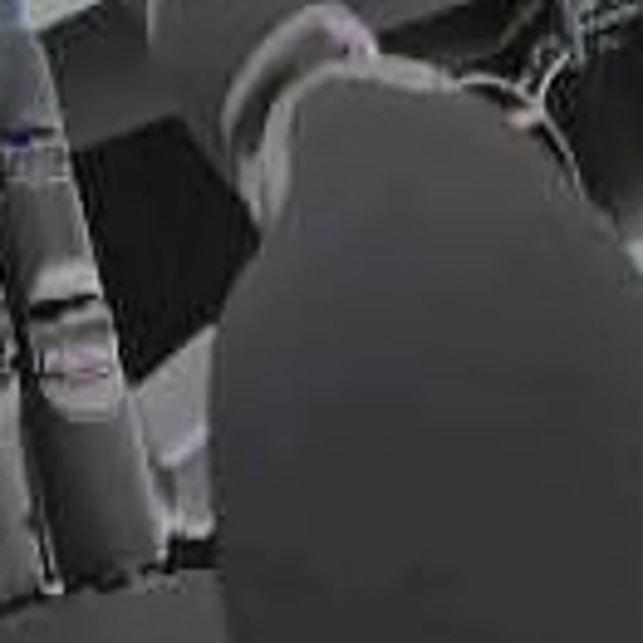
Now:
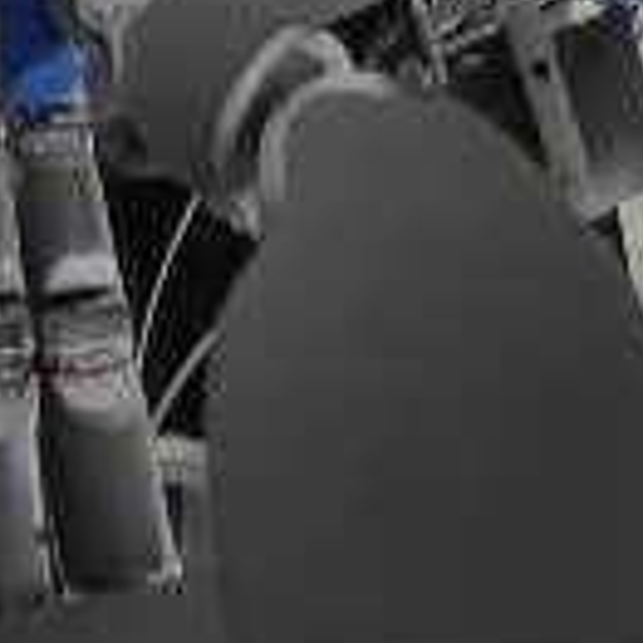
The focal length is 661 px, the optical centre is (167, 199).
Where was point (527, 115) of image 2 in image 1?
out of view
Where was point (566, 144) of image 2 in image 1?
out of view
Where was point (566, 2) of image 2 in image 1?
out of view
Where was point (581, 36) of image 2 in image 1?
out of view
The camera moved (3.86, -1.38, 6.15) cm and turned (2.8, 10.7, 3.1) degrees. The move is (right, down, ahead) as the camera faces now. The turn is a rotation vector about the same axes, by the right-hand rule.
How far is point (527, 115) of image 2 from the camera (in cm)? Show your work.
Match in image 1: out of view, so can't triangulate
Depth ≈ 124.3 cm
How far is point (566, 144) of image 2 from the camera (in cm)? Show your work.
Match in image 1: out of view, so can't triangulate
Depth ≈ 116.9 cm
